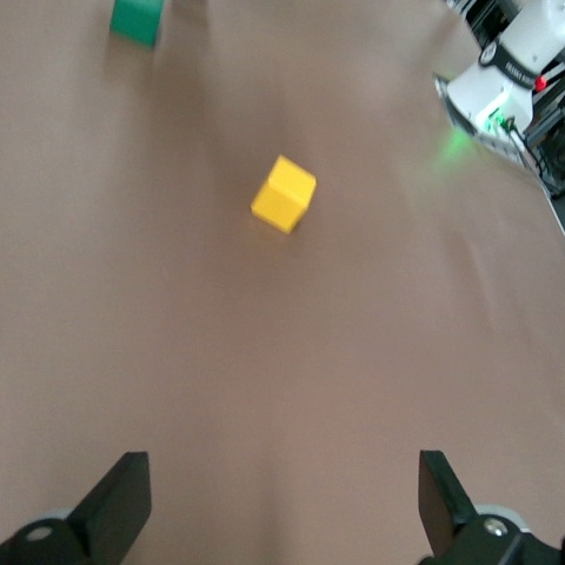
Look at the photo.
- the block at (280, 205) physical width (inches): 1.9
- the block at (280, 205) z distance from camera (inches): 19.1
